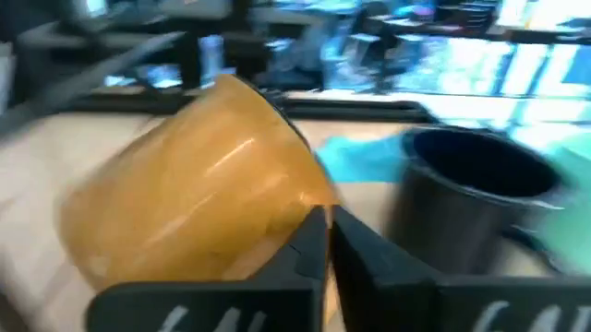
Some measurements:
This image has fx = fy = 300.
(1) can u tell if the black mug at <471, 197> is left or right of gripper
Solution: right
(2) How much more forward travel do the fingers need to be level with the black mug at <471, 197>? Report lengths in centimetres.
Solution: Around 4.1 cm forward.
